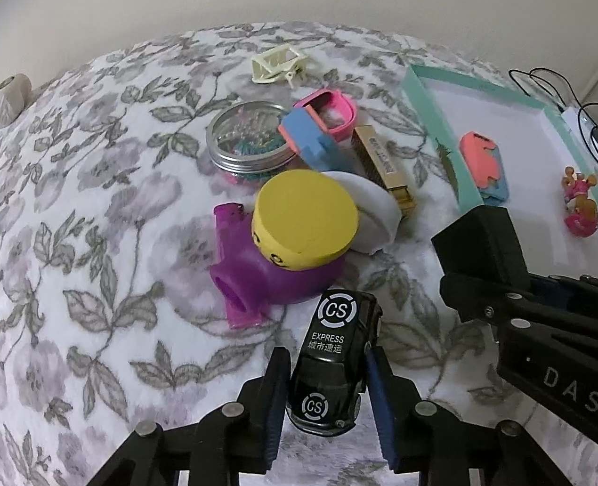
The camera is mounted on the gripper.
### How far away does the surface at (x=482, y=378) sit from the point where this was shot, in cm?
14.2 cm

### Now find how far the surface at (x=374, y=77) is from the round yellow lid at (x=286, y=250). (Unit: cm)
25.9 cm

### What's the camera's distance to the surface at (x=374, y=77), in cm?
27.1 cm

